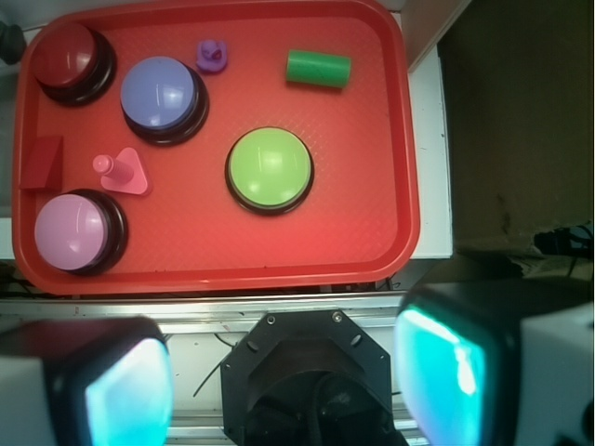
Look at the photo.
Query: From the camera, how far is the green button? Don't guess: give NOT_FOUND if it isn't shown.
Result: 276 mm
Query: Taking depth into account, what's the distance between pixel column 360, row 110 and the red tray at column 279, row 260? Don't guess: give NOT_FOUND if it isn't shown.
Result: 172 mm
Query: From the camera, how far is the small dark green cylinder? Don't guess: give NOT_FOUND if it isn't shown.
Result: 288 mm
